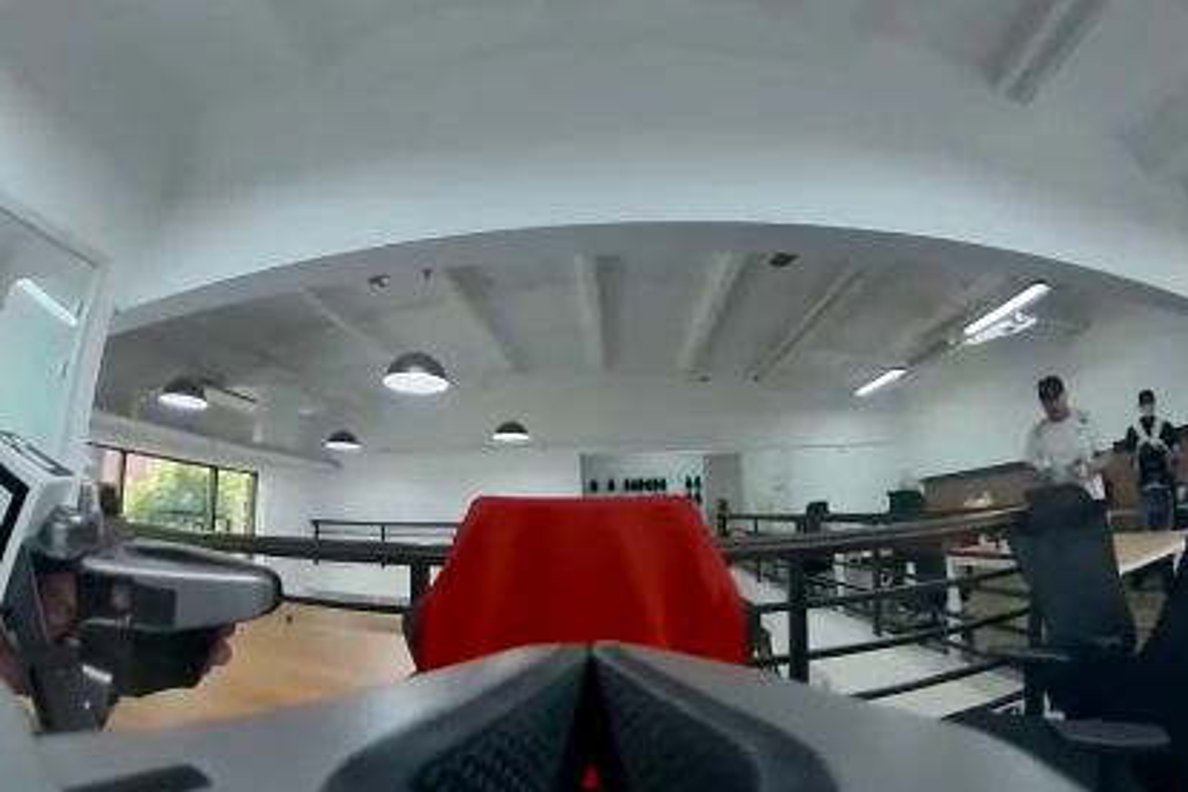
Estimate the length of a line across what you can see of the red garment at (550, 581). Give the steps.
Real size ≈ 36.4 cm
Opposite edges: (430, 584), (732, 578)
Size in the image = √((732 - 430)² + (584 - 578)²) = 302 px
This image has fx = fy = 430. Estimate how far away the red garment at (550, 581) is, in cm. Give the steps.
Depth = focal length · real size / size in the image = 430 · 36.4 / 302 = 51.8 cm
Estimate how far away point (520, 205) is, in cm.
171.8
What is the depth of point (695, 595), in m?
0.469
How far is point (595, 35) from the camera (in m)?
1.994
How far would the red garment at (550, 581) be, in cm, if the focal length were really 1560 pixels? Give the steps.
Depth = focal length · real size / size in the image = 1560 · 36.4 / 302 = 188.0 cm
